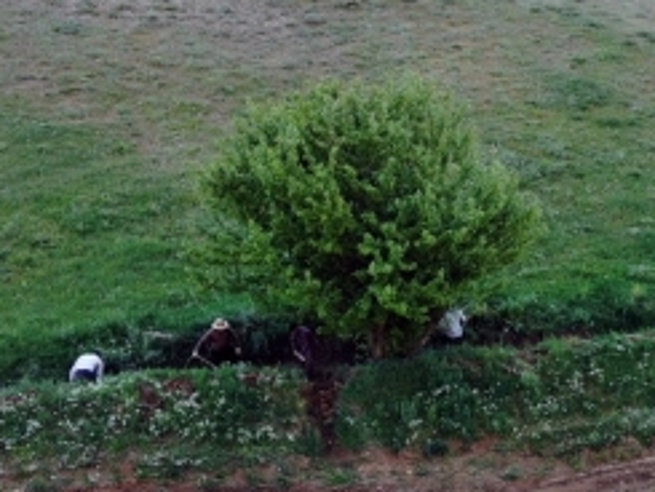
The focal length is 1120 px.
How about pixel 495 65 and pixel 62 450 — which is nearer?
pixel 62 450

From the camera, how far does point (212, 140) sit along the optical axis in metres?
36.8

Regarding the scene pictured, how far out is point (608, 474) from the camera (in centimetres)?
2112

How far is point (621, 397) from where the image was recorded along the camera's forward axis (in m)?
23.0

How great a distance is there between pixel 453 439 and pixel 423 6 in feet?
110

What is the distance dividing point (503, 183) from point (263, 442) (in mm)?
6849

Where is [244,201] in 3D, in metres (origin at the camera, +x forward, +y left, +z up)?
(22.51, 1.60, 0.88)

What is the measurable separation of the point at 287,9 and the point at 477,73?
466 inches

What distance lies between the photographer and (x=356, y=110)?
74.3 feet

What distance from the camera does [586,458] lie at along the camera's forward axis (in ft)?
71.1

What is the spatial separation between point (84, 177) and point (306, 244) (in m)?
13.9

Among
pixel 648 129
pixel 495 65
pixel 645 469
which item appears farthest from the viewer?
pixel 495 65

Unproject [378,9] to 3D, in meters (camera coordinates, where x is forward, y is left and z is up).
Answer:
(51.66, -2.37, 10.98)

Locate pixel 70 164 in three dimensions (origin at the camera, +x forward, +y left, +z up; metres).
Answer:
(34.75, 7.59, 2.47)

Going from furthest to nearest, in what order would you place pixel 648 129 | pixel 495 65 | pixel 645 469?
1. pixel 495 65
2. pixel 648 129
3. pixel 645 469

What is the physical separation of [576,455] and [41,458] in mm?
10102

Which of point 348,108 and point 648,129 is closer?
point 348,108

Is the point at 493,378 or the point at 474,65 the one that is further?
the point at 474,65

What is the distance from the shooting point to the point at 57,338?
2552 centimetres

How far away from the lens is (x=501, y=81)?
139 feet

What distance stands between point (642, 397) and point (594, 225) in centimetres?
826

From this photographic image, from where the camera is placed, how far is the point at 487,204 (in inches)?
851

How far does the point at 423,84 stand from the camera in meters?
23.6
